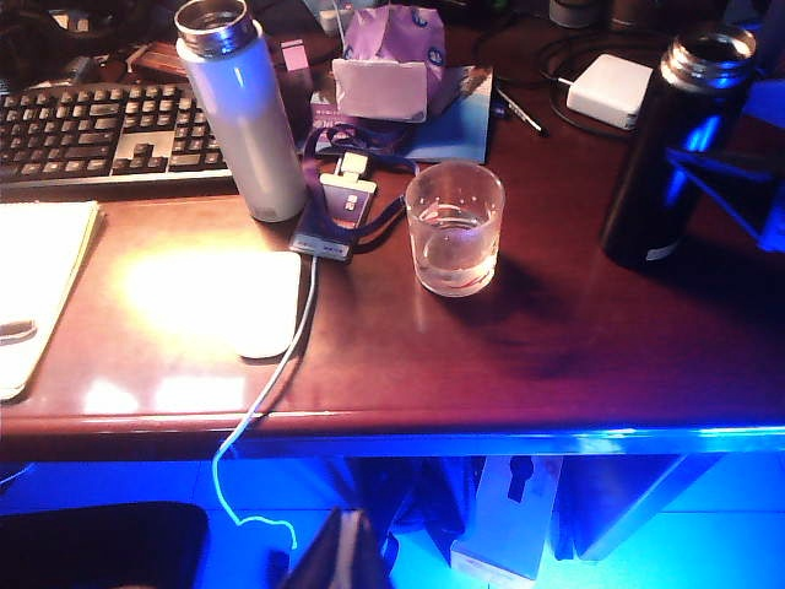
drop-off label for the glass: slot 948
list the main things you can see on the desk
There's a keyboard, two open bottles, a glass, a badge on a lanyard, a notepad, a white power adapter and a white cable.
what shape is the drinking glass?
It's a short, round cylinder with an open top.
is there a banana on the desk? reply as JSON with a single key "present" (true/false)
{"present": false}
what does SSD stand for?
solid-state drive
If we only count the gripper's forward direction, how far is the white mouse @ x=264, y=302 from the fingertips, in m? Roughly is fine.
0.36
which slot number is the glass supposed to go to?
slot 948
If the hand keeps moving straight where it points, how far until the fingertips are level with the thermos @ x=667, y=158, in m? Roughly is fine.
0.34
